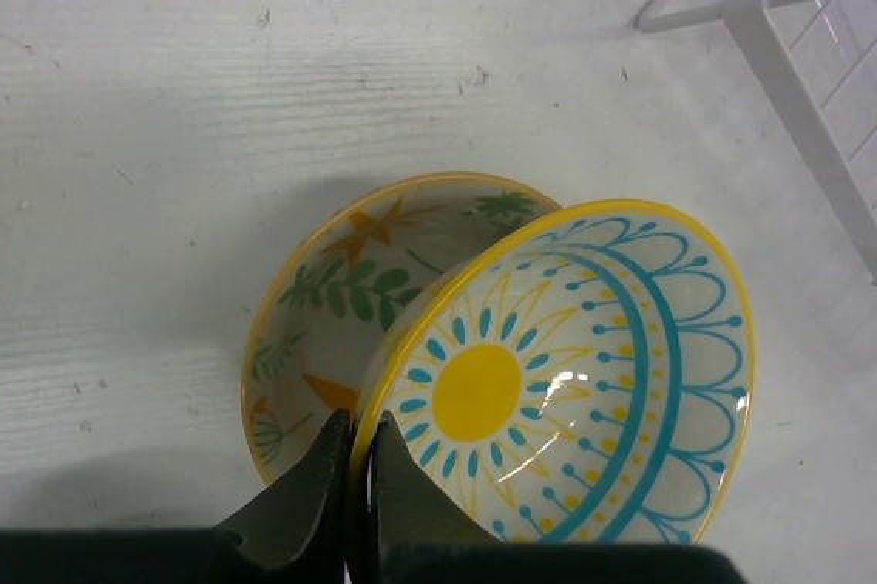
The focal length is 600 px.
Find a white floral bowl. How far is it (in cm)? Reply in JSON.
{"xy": [338, 285], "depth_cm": 16.3}
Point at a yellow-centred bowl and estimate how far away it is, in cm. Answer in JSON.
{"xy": [568, 377], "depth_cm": 18.5}
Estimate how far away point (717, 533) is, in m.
0.327
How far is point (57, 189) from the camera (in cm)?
17.5
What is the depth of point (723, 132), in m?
0.246
